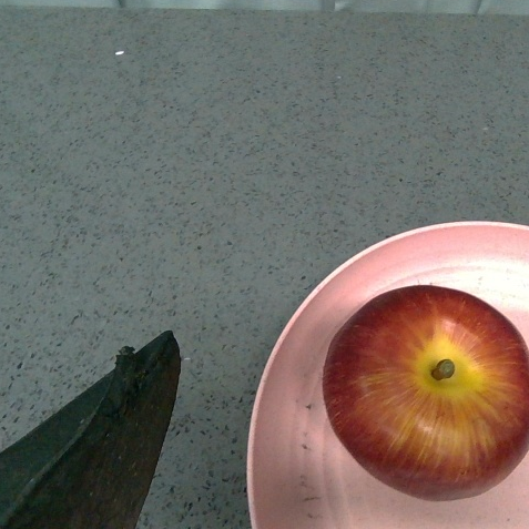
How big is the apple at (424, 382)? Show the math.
Real size ~ 7.1 cm
Endpoints: (355, 313), (512, 470)
Size in the image = sqrt((512 - 355)**2 + (470 - 313)**2) = 222 px
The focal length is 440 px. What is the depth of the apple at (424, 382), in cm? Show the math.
Depth = focal length * real size / size in the image = 440 * 7.1 / 222 = 14.1 cm
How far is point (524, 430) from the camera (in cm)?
14.0
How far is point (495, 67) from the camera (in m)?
0.354
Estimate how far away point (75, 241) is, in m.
0.266
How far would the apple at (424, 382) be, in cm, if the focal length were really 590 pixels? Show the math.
Depth = focal length * real size / size in the image = 590 * 7.1 / 222 = 18.9 cm
